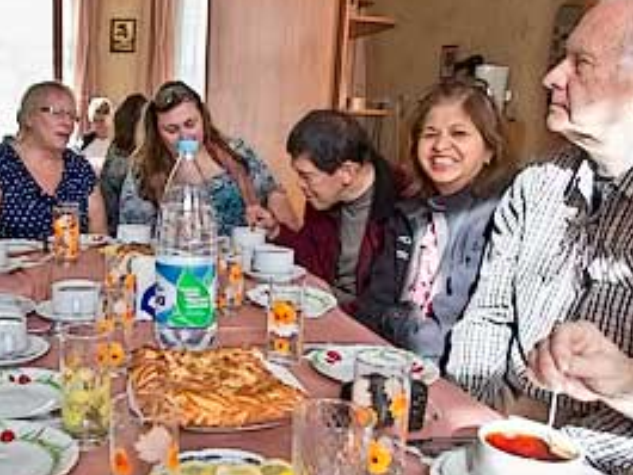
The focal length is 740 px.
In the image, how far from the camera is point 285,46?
3851mm

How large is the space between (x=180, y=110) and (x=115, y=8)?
3.38m

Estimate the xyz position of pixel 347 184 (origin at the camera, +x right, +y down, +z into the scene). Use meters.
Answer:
(0.09, -0.17, 2.60)

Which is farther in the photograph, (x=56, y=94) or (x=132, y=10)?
(x=132, y=10)

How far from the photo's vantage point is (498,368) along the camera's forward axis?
1.98m

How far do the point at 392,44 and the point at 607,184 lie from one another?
14.1ft

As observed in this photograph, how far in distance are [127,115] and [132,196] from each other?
0.84 metres

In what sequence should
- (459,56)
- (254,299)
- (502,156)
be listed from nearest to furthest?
(254,299) → (502,156) → (459,56)

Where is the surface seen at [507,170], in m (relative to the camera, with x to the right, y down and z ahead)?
(0.53, -0.19, 2.28)

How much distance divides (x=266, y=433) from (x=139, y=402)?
18 cm

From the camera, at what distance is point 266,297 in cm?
175

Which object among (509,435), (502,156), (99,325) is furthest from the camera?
(502,156)

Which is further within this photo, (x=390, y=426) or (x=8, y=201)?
(x=8, y=201)

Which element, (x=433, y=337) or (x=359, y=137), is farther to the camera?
(x=359, y=137)

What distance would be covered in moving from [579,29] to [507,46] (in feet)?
9.37

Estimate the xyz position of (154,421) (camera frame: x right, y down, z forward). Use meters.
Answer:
(-0.18, 0.21, 0.81)

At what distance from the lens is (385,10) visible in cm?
604

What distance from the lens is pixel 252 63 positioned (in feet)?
12.5

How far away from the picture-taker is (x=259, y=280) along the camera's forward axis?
1.94 meters

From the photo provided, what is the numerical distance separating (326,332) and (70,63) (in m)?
4.42

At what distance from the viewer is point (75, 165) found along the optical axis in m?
2.78

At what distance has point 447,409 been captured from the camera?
115cm

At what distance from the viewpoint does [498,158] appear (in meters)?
2.29
